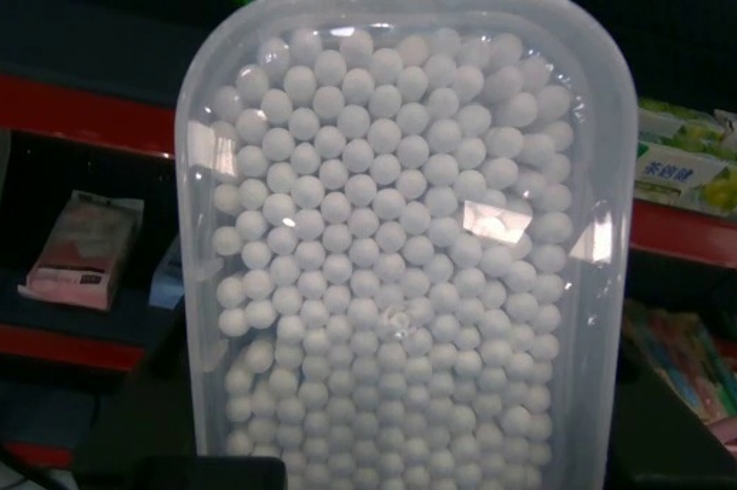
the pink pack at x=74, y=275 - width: 124 millimetres.
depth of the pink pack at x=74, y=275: 676 millimetres.
